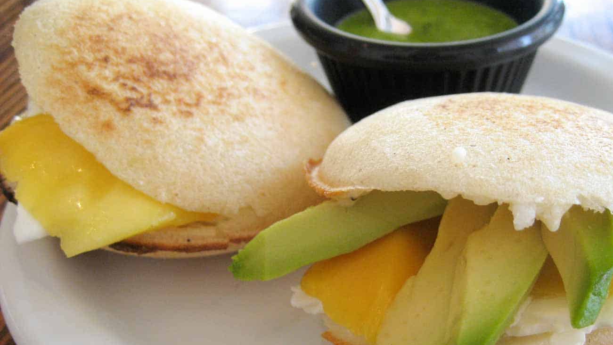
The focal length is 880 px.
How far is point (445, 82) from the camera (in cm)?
27.9
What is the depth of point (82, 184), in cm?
23.8
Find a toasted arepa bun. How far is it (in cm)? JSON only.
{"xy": [176, 106], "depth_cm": 24.4}
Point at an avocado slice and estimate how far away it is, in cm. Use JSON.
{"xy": [416, 335], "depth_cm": 19.7}
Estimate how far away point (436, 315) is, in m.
0.198
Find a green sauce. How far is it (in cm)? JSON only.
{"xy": [432, 20], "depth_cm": 31.4}
